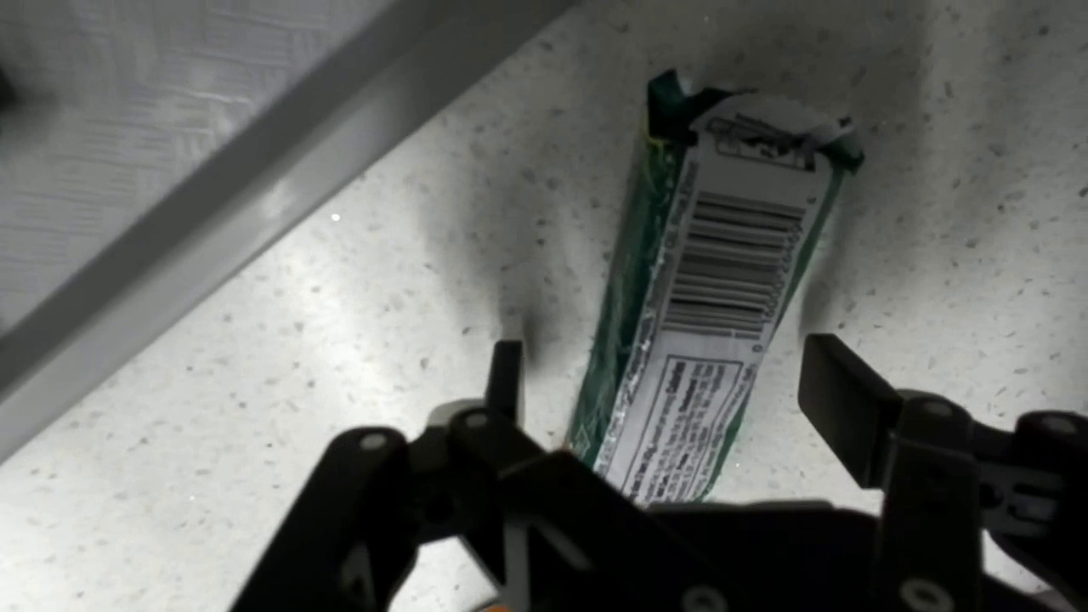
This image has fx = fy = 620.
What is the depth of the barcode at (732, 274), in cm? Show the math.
Real size ≈ 3.1 cm
Endpoints: (717, 334), (752, 199)
Apparent size = √((752 - 717)² + (334 - 199)²) = 139 px
Distance from the camera = focal length · real size / apparent size = 620 · 3.1 / 139 = 13.8 cm
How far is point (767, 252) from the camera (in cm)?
13.3
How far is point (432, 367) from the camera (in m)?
0.167
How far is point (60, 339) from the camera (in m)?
0.136
